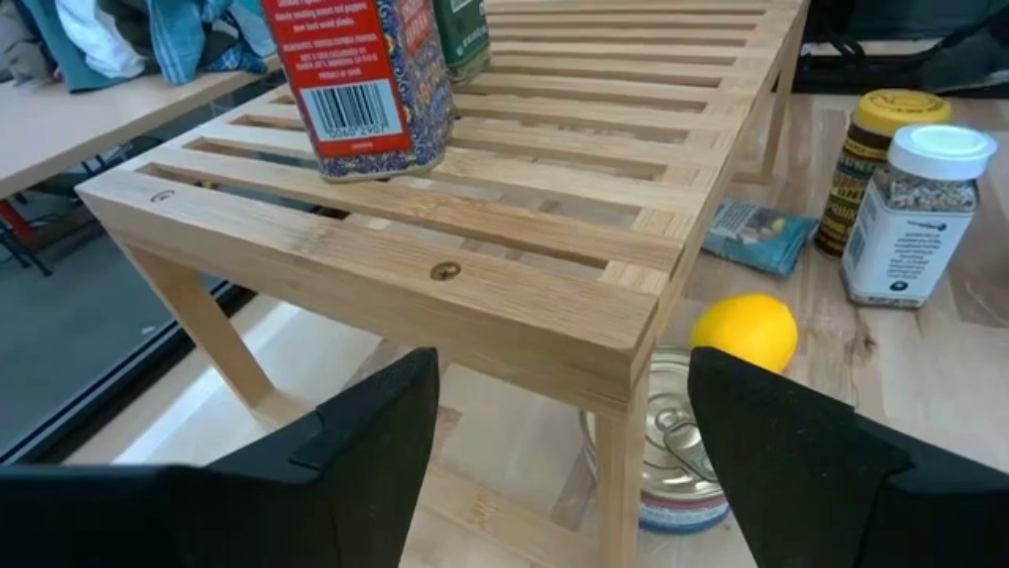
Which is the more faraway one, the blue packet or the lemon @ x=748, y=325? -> the blue packet
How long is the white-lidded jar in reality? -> 11 cm
